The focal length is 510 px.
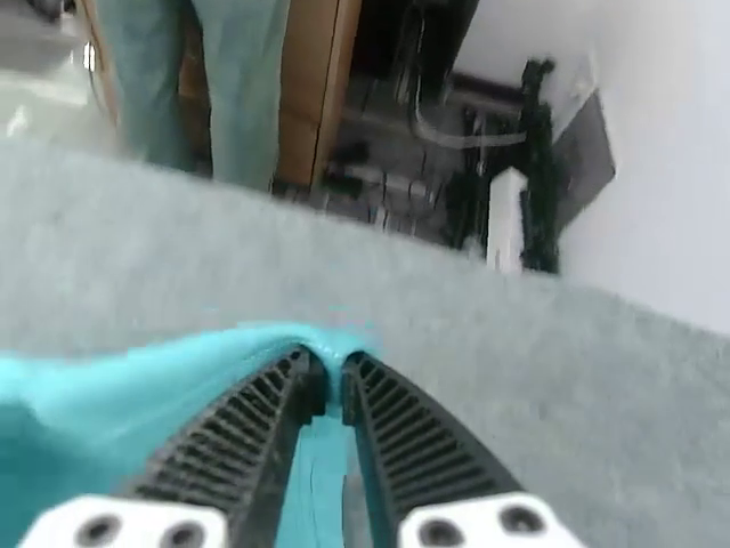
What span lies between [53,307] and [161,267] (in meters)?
0.07

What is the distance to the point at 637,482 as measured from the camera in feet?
1.08

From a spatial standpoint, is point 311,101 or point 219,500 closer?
point 219,500

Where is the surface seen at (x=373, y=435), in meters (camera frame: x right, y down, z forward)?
(0.000, 0.031, 0.098)

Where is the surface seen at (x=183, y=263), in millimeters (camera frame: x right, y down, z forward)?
(-127, -8, 342)

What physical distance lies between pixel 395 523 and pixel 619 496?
30.1 centimetres

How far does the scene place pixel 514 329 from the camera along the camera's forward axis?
37.4 centimetres

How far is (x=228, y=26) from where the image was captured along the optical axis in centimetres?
89.7

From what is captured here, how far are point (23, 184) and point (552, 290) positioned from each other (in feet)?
1.26

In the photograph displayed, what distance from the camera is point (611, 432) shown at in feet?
1.13

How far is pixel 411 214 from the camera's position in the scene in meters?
1.51

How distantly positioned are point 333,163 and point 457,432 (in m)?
1.51

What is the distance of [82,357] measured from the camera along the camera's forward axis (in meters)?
0.30

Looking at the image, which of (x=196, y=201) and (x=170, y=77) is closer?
(x=196, y=201)

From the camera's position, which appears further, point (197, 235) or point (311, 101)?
point (311, 101)

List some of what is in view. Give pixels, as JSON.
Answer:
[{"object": "teal shirt", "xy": [138, 400]}]

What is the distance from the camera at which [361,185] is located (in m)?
1.54

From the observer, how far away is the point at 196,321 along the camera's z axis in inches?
12.97
